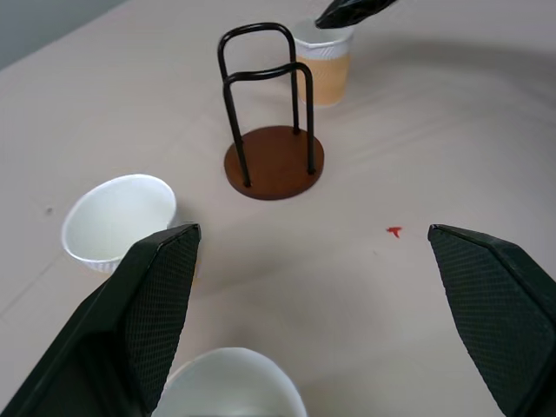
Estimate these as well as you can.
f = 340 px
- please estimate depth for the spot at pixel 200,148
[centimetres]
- 39.0 cm
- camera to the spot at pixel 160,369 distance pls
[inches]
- 2.9 in
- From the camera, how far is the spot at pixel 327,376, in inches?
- 8.9 in
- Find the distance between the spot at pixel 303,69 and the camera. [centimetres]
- 26.6 cm
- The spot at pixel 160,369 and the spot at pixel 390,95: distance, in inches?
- 16.2 in
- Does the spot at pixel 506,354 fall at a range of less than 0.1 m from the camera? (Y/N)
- Y
